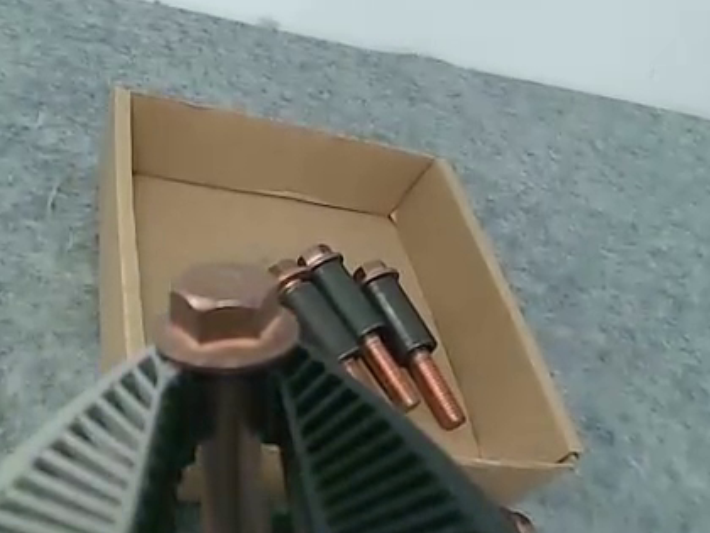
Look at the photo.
Based on this photo, what's the distance between point x=648, y=315 and the copper bolt at x=232, y=320? Reply in plain English.
Answer:
Roughly 358 mm in a straight line.
Which is nearest the camera out of point x=125, y=472 and point x=548, y=148? Reply in plain English.
Answer:
point x=125, y=472
Need depth of the copper bolt at x=232, y=320 from the camera. Reply in plain English.
Answer:
That's 109 mm.
